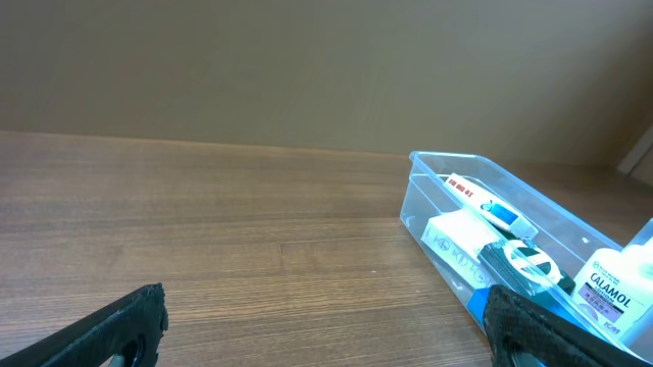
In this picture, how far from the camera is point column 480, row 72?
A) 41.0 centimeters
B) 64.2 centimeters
B
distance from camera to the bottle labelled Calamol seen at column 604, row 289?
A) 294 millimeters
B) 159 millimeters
A
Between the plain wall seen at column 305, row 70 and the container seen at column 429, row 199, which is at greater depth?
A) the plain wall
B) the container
A
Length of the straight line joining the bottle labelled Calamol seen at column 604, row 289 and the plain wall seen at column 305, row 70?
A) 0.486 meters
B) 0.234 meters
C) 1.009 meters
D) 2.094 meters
A
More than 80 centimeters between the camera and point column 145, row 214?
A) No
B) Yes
A
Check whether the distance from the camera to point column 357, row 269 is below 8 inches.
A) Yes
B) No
B
